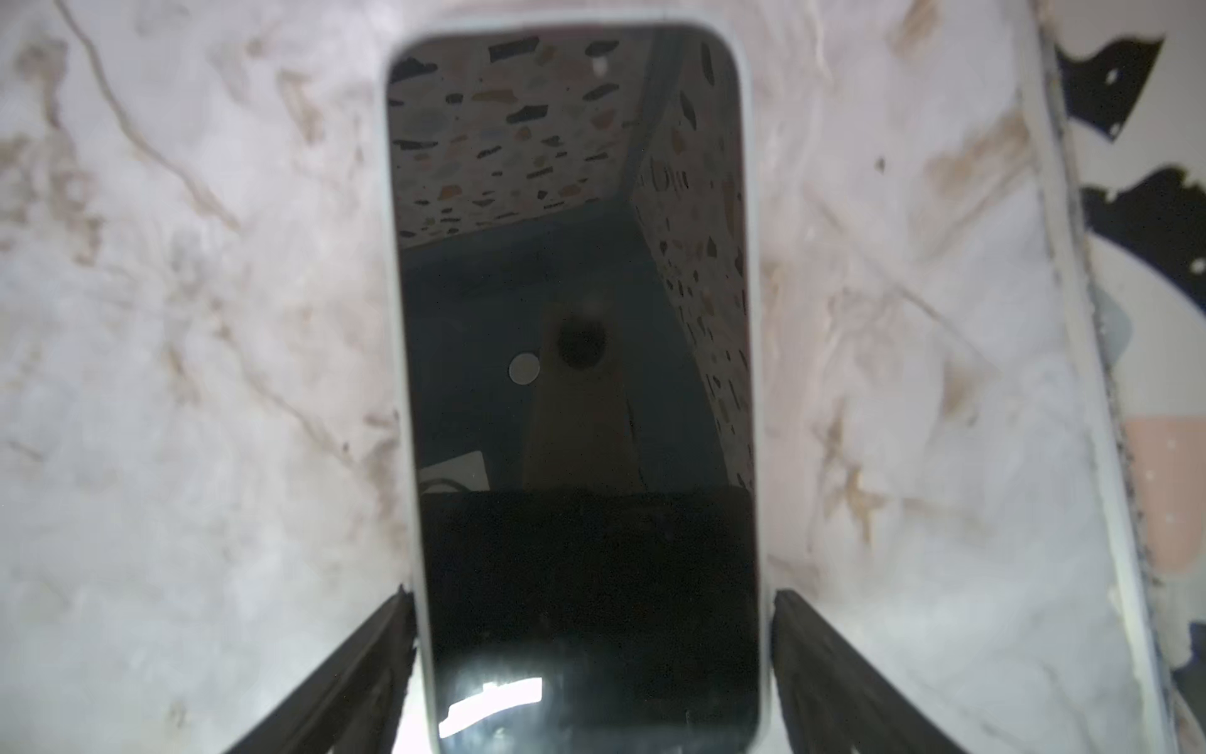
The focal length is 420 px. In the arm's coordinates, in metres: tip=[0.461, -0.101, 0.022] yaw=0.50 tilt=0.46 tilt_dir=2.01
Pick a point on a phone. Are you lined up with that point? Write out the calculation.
Phone: pixel (550, 469)
Where the gripper would land: (589, 614)
Error right in the picture: about -0.008 m
Error up in the picture: about 0.032 m
Picture right, in the arm's axes = (cos(yaw), sin(yaw)) = (cos(0.50), sin(0.50)) = (0.878, 0.479)
Picture up, in the arm's axes = (-sin(yaw), cos(yaw)) = (-0.479, 0.878)
Move = error right * picture right + error up * picture up = -0.008 * (0.878, 0.479) + 0.032 * (-0.479, 0.878) = (-0.022, 0.024) m
New position = tip + move = (0.461, -0.101) + (-0.022, 0.024) = (0.439, -0.077) m
Length of the move = sqrt((-0.022)^2 + 0.024^2) = 0.033 m
Lined up (within 0.02 m)? 0.033 >= 0.02, so no
